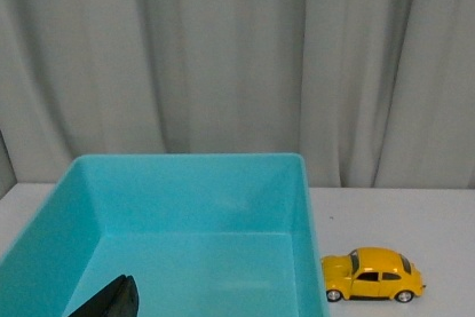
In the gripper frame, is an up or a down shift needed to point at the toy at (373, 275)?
down
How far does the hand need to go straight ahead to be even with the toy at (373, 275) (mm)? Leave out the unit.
250
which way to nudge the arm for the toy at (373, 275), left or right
right
